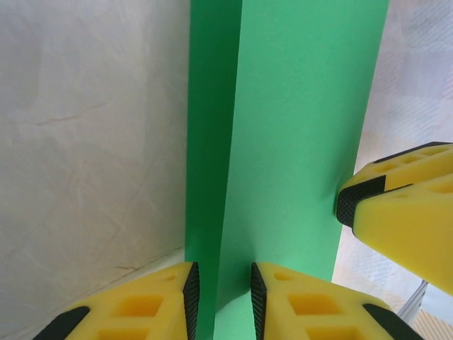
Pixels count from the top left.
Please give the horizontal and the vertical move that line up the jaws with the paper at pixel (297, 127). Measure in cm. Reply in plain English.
Adjust 2.5 cm to the right and 4.4 cm up.
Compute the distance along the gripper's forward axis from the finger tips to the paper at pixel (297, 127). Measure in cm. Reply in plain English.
Roughly 2.2 cm.
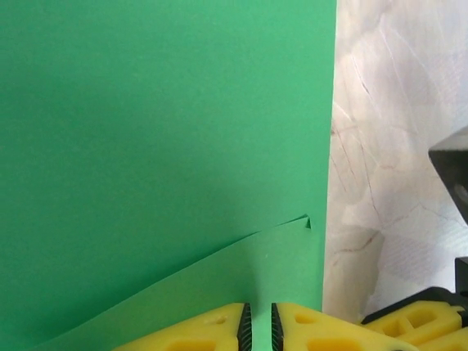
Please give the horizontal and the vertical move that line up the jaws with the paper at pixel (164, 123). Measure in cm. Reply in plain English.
Adjust 2.0 cm to the left and 5.7 cm up.
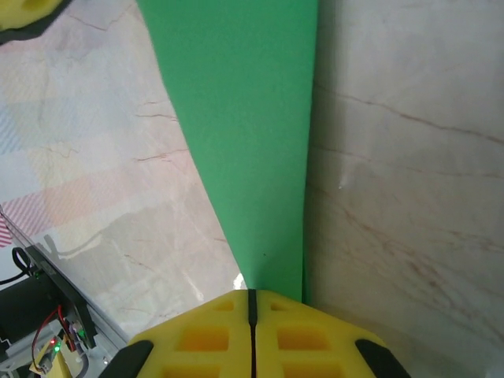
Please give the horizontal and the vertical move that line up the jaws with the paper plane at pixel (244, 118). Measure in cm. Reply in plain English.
Adjust 0.2 cm to the left and 5.5 cm up.
